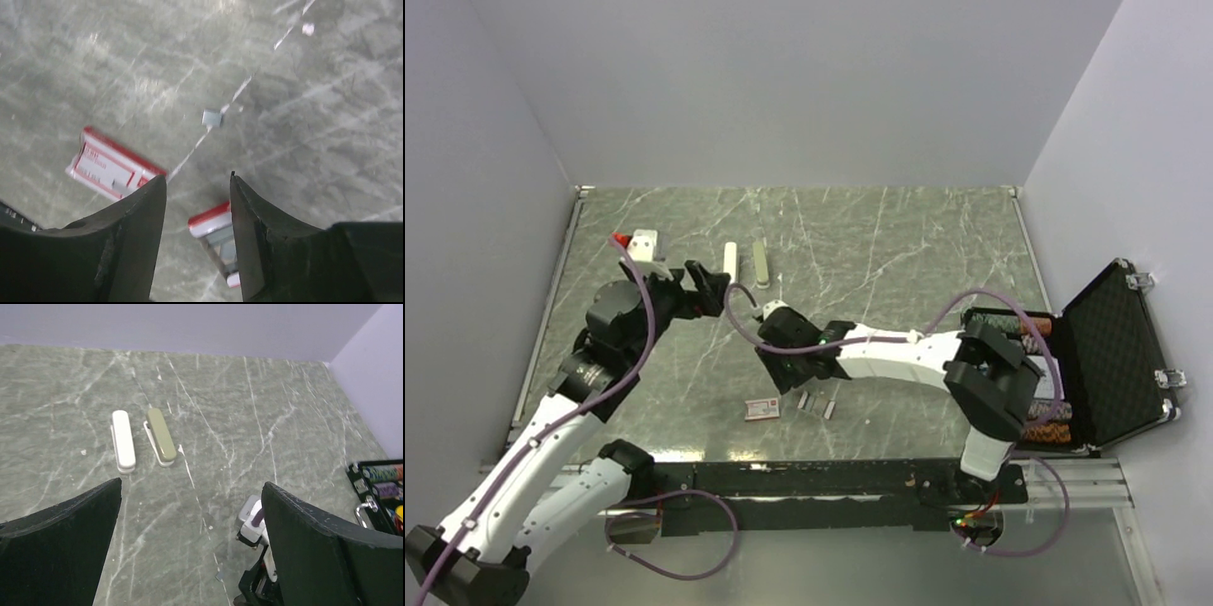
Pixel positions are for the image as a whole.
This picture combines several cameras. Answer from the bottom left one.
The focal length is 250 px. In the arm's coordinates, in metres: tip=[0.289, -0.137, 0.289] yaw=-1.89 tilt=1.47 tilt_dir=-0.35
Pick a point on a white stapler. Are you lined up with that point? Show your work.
White stapler: pixel (123, 441)
Going straight down, the gripper lands at: (139, 564)
Error right in the picture ≈ -0.058 m
Error up in the picture ≈ 0.182 m
Picture right, in the arm's axes = (cos(yaw), sin(yaw)) = (cos(-1.89), sin(-1.89)) = (-0.314, -0.949)
Picture up, in the arm's axes = (-sin(yaw), cos(yaw)) = (0.949, -0.314)
Move = error right * picture right + error up * picture up = -0.058 * (-0.314, -0.949) + 0.182 * (0.949, -0.314) = (0.191, -0.002) m
Target = tip + move = (0.289, -0.137) + (0.191, -0.002) = (0.480, -0.139) m
Distance to move = sqrt(0.191^2 + (-0.002)^2) = 0.191 m
Lined up (within 0.02 m)? 0.191 >= 0.02, so no
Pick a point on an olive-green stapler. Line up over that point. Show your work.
Olive-green stapler: pixel (161, 434)
Going straight down, the gripper lands at: (139, 564)
Error right in the picture ≈ 0.004 m
Error up in the picture ≈ 0.211 m
Picture right, in the arm's axes = (cos(yaw), sin(yaw)) = (cos(-1.89), sin(-1.89)) = (-0.314, -0.949)
Picture up, in the arm's axes = (-sin(yaw), cos(yaw)) = (0.949, -0.314)
Move = error right * picture right + error up * picture up = 0.004 * (-0.314, -0.949) + 0.211 * (0.949, -0.314) = (0.199, -0.070) m
Target = tip + move = (0.289, -0.137) + (0.199, -0.070) = (0.488, -0.207) m
Distance to move = sqrt(0.199^2 + (-0.070)^2) = 0.211 m
Lined up already (within 0.02 m)? 0.211 >= 0.02, so no
